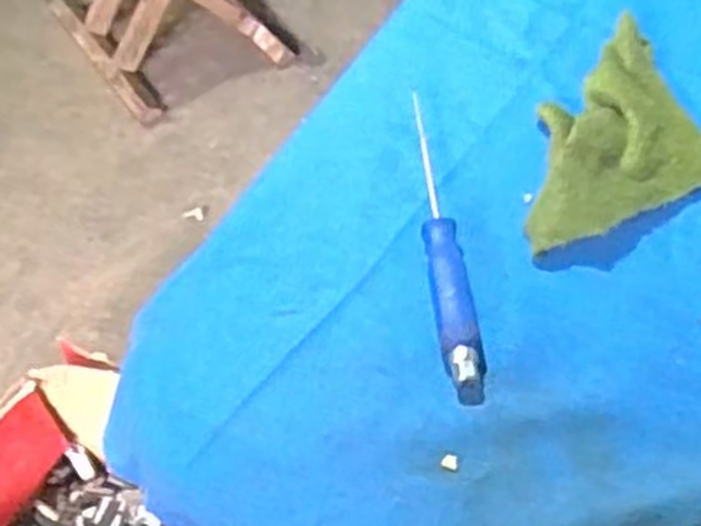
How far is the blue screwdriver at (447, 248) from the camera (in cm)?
46.0
